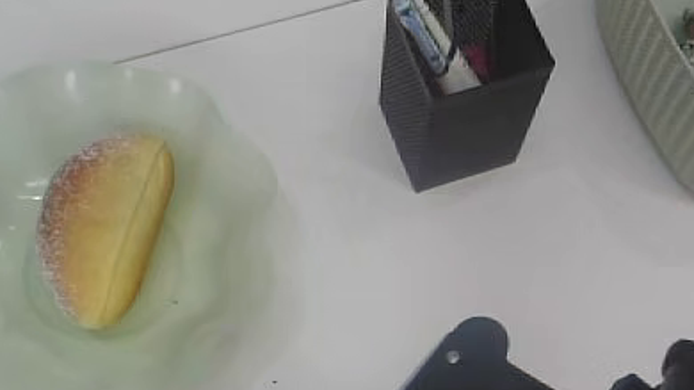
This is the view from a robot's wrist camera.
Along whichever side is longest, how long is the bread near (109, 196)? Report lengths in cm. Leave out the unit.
10.7

